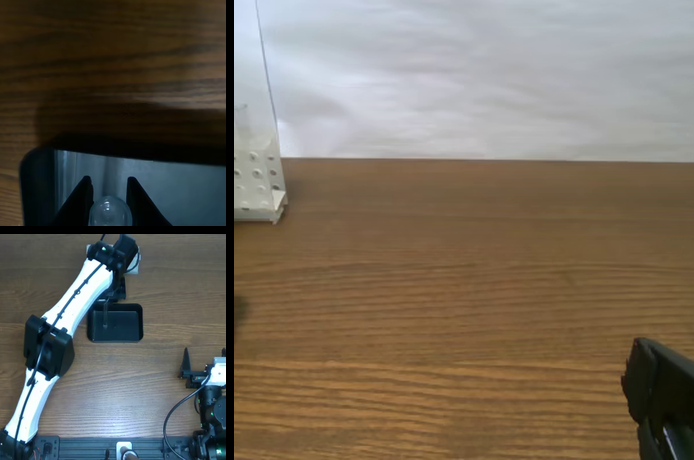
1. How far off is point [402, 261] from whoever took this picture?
approx. 409 mm
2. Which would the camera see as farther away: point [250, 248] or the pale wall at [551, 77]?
the pale wall at [551, 77]
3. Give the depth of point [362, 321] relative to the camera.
approx. 335 mm
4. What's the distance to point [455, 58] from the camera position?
approx. 555 mm
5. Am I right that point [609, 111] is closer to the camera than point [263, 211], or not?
no
